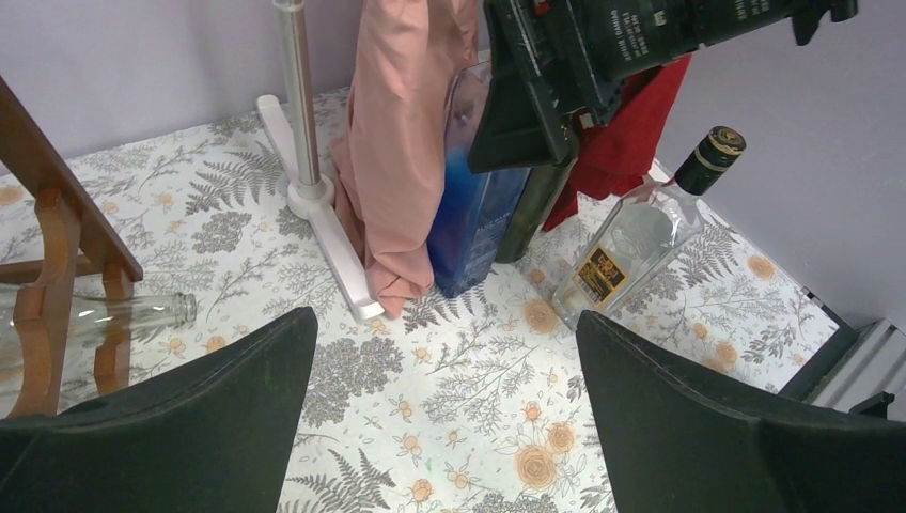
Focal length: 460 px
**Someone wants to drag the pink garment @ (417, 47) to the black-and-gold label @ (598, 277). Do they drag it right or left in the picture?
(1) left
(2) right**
2

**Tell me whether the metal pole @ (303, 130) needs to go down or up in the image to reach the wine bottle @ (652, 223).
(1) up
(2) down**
2

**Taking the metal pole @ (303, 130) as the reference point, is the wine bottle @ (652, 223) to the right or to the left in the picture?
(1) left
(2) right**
2

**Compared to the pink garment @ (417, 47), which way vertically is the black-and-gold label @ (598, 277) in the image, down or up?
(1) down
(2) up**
1

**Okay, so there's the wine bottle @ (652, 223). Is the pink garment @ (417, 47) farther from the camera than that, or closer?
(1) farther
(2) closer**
2

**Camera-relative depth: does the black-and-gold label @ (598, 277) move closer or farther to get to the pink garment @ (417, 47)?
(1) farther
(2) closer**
2

